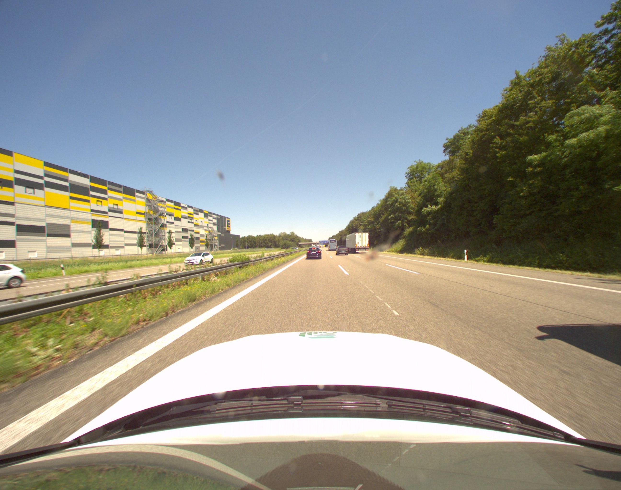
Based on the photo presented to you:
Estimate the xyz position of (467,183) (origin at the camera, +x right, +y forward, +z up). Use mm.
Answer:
(17667, 26907, 6858)

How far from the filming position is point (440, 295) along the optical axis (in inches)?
272

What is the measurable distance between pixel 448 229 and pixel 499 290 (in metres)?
26.7

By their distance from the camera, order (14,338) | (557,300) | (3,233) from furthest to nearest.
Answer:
(3,233) → (557,300) → (14,338)

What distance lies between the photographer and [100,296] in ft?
17.3

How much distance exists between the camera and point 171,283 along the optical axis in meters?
7.74

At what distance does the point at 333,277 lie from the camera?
11499mm

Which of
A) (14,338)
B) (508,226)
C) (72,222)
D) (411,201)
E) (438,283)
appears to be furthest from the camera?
(72,222)

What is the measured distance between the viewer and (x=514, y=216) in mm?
19647

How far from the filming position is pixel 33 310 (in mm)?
4080

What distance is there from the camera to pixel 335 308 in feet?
18.8

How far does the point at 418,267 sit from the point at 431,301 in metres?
10.9

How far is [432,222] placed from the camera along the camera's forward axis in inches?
1301

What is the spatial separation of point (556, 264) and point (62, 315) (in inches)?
844

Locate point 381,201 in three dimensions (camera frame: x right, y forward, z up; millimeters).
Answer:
(19833, 69388, 12532)

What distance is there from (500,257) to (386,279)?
1412 cm

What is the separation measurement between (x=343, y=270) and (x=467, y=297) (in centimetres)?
828

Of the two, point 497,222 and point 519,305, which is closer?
point 519,305

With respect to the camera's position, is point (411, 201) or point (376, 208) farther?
point (376, 208)

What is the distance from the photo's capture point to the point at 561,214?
1615cm

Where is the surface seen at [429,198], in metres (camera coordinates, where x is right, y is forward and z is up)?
(17.28, 35.05, 6.65)

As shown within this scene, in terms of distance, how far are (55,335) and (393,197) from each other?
172 feet
